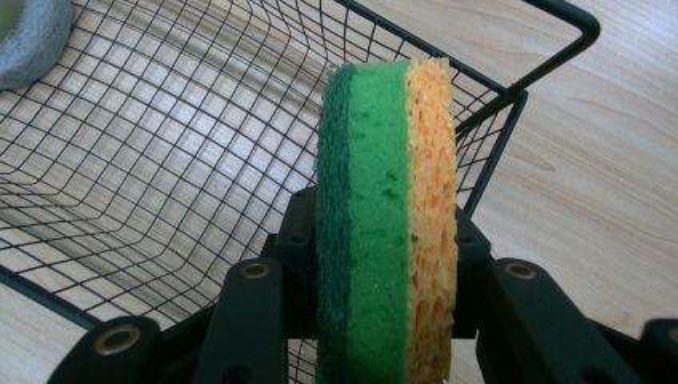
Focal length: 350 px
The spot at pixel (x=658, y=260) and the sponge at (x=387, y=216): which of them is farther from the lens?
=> I'd go with the spot at pixel (x=658, y=260).
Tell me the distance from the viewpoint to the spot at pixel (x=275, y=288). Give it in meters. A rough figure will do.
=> That's 0.07 m.
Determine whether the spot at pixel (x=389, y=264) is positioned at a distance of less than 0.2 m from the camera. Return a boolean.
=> true
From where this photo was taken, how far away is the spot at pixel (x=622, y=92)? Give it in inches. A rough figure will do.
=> Its depth is about 8 in.
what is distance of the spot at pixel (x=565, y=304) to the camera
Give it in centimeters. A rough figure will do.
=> It's 6 cm away.
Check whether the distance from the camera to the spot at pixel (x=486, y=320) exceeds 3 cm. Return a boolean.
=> true
